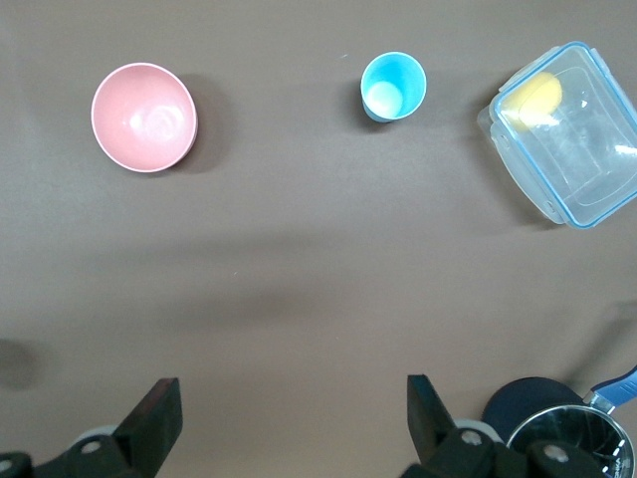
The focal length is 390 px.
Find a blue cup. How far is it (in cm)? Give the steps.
Pixel: (394, 80)
Opposite edges: (388, 53), (399, 119)
Span in pixels = sqrt((399 - 388)^2 + (119 - 53)^2) = 67 px
True span: about 8.5 cm
Depth = focal length * true span / span in pixels = 390 * 8.5 / 67 = 49.5 cm
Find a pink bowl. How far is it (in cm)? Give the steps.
Pixel: (142, 110)
Opposite edges: (144, 63), (144, 171)
Span in pixels = 171 - 63 = 108 px
True span: about 13.5 cm
Depth = focal length * true span / span in pixels = 390 * 13.5 / 108 = 48.8 cm
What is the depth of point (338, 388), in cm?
58.0
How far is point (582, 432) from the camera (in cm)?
53.7
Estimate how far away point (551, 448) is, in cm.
9.6
